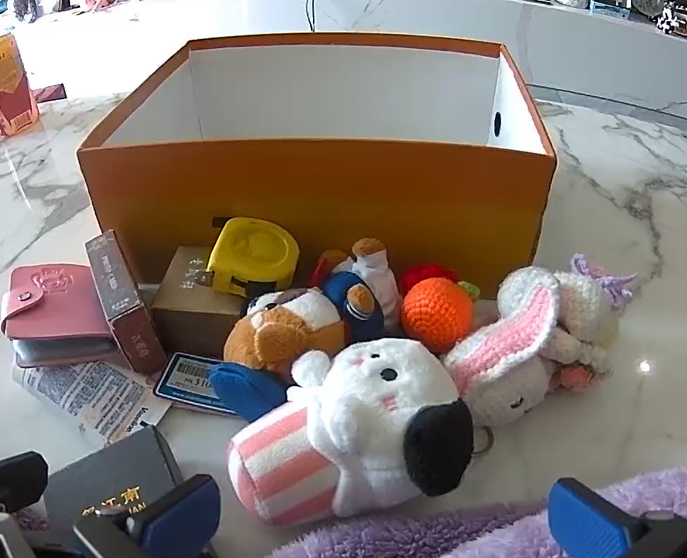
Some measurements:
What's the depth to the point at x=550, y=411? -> 0.292m
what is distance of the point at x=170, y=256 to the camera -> 0.362m
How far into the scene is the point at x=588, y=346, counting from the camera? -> 0.256m
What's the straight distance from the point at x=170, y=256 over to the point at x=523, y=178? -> 0.239m
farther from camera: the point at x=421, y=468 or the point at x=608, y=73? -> The point at x=608, y=73
